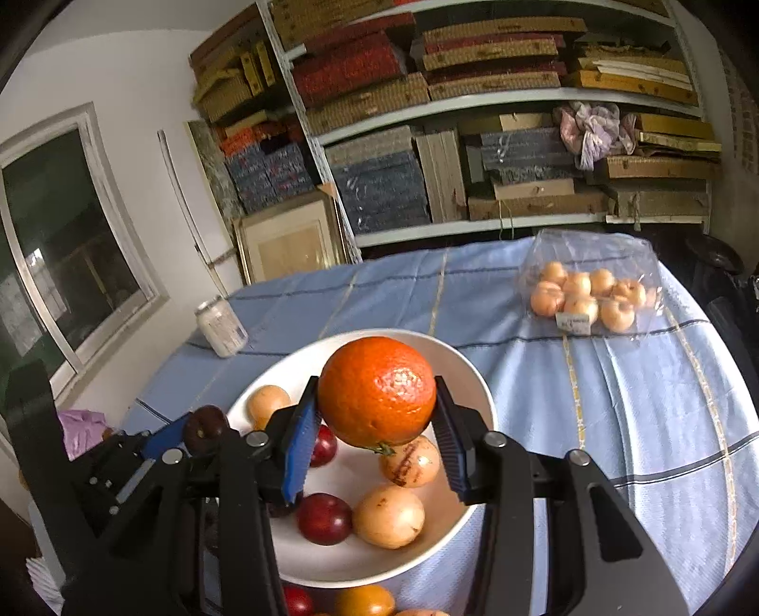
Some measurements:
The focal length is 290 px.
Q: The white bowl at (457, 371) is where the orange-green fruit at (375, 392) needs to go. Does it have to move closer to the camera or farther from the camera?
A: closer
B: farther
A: B
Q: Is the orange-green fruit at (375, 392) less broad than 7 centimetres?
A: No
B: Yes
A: B
